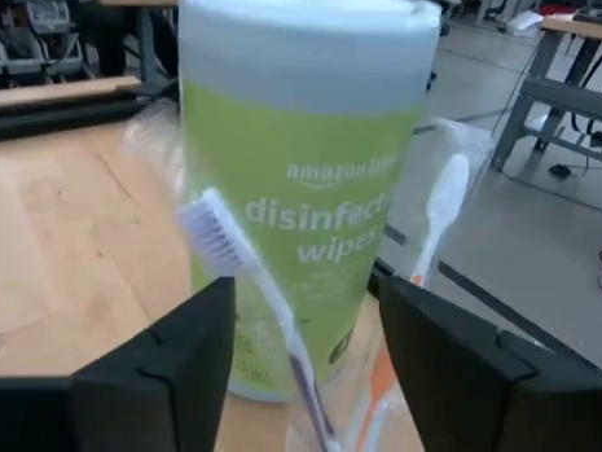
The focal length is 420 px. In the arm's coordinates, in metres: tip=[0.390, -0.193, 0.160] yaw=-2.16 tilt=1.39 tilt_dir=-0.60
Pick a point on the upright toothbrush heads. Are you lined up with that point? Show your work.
Upright toothbrush heads: pixel (207, 238)
Going straight down, the gripper lands: below the picture
Error right in the picture: about -0.030 m
Error up in the picture: about 0.030 m
Picture right, in the arm's axes = (cos(yaw), sin(yaw)) = (cos(-2.16), sin(-2.16)) = (-0.556, -0.831)
Picture up, in the arm's axes = (-sin(yaw), cos(yaw)) = (0.831, -0.556)
Move = error right * picture right + error up * picture up = -0.030 * (-0.556, -0.831) + 0.030 * (0.831, -0.556) = (0.042, 0.008) m
New position = tip + move = (0.390, -0.193) + (0.042, 0.008) = (0.432, -0.185) m
Distance to move = sqrt(0.042^2 + 0.008^2) = 0.043 m
Lined up (within 0.02 m)? 0.043 >= 0.02, so no
